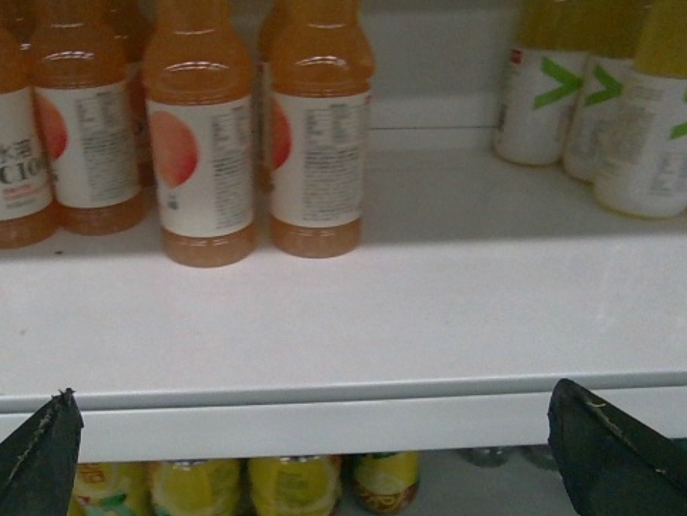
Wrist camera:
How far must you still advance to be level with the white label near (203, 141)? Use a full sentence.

Counting only the direction the gripper points, the white label near (203, 141) is ahead of the jaw tips by 25.1 cm.

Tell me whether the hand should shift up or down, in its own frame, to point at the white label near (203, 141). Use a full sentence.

To aim directly at the white label near (203, 141), the end effector must shift, in its own frame, down.

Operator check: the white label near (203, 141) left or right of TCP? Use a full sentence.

Horizontally, the white label near (203, 141) is offset from the gripper to the left.

